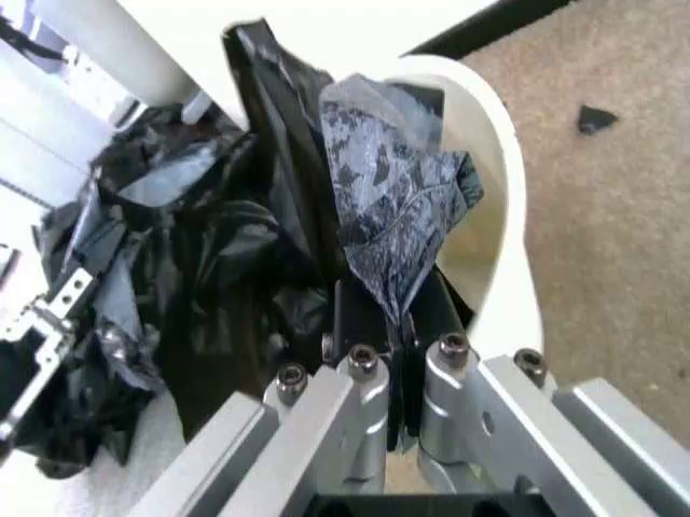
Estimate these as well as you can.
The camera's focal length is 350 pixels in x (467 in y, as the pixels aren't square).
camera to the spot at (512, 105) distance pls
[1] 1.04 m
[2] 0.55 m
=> 2
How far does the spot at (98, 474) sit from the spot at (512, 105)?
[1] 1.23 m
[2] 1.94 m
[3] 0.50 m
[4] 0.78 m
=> 1
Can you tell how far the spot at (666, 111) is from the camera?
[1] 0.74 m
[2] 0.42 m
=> 2
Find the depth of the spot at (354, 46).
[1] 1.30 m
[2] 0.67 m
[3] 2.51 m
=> 2
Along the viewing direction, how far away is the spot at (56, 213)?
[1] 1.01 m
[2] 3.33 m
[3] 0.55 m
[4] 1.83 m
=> 1
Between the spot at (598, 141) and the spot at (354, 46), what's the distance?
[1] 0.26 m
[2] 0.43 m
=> 2
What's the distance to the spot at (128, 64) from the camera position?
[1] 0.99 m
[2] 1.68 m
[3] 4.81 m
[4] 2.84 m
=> 1
